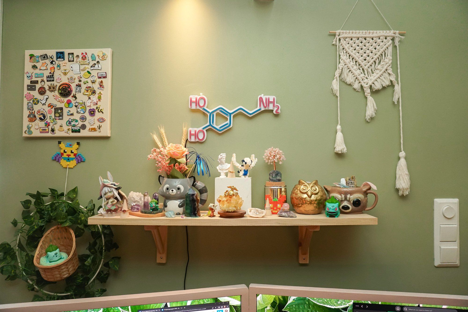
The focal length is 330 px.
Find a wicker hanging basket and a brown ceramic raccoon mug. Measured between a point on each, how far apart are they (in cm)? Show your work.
Wicker hanging basket: at (63, 246), depth: about 108.4 cm
Brown ceramic raccoon mug: at (352, 197), depth: about 99.8 cm
Difference in the image plane: about 92.1 cm
Depth difference = 108.4 - 99.8 = 8.6 cm
Distance = sqrt(difference in the image plane^2 + depth difference^2) = sqrt(92.1^2 + 8.6^2) = 92.5 cm
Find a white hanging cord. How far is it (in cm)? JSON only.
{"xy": [402, 162], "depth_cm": 110.5}
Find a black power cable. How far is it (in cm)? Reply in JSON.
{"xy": [187, 256], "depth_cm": 113.7}
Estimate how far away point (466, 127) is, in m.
1.128
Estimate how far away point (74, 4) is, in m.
1.177
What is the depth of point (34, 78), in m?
1.154
